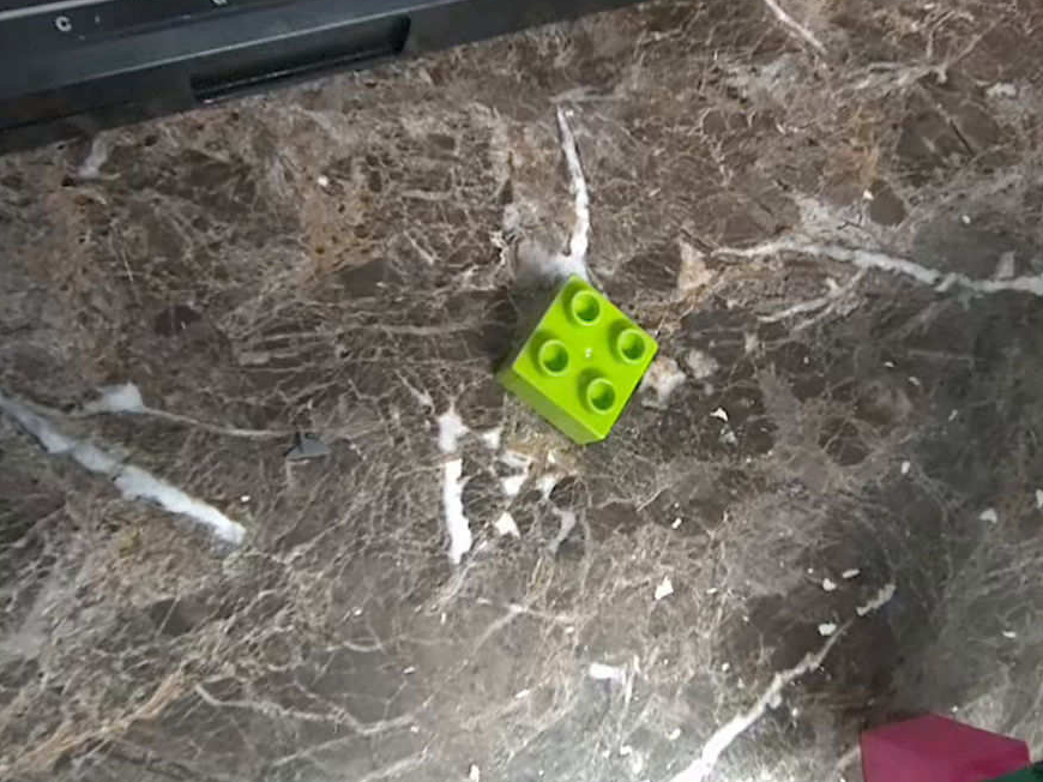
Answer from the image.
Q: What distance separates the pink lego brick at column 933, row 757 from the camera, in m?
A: 0.232 meters
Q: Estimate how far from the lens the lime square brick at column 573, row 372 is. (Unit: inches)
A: 8.6 inches
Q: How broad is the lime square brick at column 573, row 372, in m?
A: 0.032 meters
